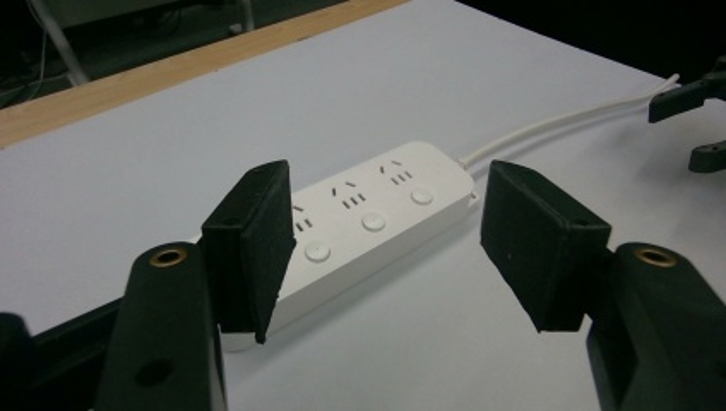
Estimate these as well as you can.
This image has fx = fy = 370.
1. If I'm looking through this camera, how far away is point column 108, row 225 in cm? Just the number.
27.1
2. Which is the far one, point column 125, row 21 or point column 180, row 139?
point column 125, row 21
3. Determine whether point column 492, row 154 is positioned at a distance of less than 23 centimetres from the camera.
no
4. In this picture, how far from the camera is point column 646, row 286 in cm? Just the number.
6.6
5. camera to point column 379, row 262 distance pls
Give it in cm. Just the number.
24.8
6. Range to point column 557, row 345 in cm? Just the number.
22.6
